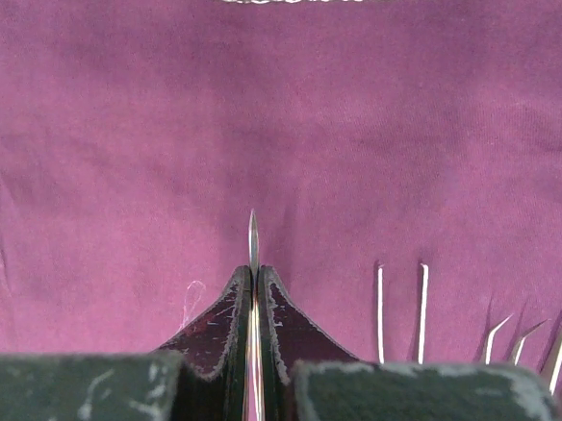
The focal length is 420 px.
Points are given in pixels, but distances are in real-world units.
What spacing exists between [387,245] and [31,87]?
0.14 m

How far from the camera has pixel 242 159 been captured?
0.15 metres

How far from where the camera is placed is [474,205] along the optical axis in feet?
0.50

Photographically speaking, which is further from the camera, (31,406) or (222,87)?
(222,87)

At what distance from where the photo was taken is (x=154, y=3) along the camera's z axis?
13.6 centimetres

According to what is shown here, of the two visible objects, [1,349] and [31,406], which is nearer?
[31,406]

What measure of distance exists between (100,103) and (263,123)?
58 mm

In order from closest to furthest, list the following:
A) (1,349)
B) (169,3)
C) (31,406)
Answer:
(31,406) < (169,3) < (1,349)

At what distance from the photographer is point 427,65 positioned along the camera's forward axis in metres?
0.14

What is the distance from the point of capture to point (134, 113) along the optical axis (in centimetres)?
14.6

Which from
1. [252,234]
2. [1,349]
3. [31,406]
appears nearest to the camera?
[31,406]

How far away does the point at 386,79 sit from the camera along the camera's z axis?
14.0cm

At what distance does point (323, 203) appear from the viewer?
154 mm

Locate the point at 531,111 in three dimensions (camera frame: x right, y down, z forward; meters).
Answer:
(0.084, -0.033, 0.142)

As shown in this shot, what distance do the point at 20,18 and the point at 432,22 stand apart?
0.14 m

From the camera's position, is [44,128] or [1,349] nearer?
[44,128]

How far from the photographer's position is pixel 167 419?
30mm

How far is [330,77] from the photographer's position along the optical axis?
14.0cm

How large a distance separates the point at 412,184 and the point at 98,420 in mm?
138

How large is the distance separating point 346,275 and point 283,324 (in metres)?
0.08

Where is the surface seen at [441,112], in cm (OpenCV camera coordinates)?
(5.4, -3.3, 14.3)

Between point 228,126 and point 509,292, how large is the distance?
125 mm

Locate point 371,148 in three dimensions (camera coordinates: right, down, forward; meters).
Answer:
(0.032, -0.022, 0.147)
